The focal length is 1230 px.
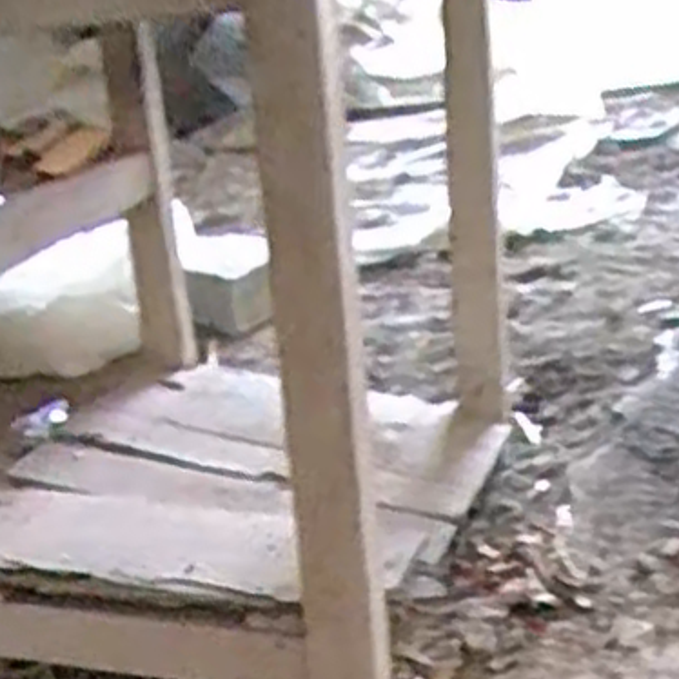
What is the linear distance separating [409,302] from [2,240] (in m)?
1.10

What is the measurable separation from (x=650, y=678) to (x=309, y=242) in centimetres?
48.7

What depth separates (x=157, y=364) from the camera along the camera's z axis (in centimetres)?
148.6

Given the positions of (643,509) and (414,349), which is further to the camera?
(414,349)

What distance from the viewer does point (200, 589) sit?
1021 millimetres

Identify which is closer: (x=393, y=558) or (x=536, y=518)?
(x=393, y=558)

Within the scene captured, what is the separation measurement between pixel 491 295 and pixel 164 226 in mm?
393

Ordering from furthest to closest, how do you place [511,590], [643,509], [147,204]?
1. [147,204]
2. [643,509]
3. [511,590]

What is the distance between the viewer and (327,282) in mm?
846

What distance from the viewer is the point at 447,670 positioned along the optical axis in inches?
42.41

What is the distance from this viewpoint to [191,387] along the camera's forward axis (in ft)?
4.75

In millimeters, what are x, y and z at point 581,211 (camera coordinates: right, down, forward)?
(493, -259, 2580)

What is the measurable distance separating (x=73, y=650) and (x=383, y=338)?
0.97m

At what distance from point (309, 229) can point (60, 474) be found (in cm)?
56.7

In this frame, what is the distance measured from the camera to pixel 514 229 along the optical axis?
2457 millimetres

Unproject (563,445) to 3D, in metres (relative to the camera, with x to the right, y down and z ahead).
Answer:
(0.268, 0.128, 1.494)

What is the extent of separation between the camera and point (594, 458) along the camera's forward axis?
1441mm

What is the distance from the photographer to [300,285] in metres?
0.86

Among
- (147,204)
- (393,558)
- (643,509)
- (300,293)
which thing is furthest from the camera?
(147,204)

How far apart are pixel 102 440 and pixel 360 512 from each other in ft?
1.60

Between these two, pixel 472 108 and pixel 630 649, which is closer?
pixel 630 649

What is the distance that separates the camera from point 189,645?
105.0cm

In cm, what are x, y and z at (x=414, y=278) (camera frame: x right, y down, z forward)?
(13.6, -11.0, 227.8)
